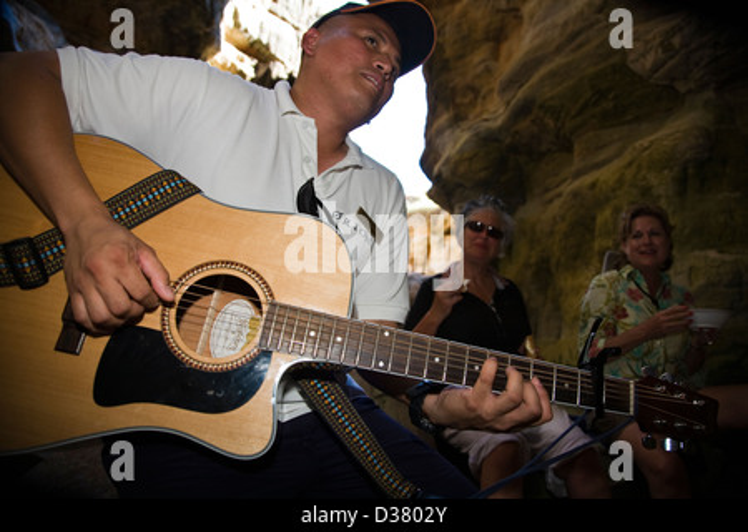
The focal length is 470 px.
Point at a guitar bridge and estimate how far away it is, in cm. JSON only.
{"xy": [70, 333], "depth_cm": 48.8}
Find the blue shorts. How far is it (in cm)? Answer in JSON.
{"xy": [286, 466], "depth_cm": 61.7}
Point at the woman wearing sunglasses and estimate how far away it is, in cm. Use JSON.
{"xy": [506, 333], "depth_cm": 133.0}
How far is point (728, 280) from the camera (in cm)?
152.6
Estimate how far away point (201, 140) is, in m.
0.635
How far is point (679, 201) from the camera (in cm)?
169.8
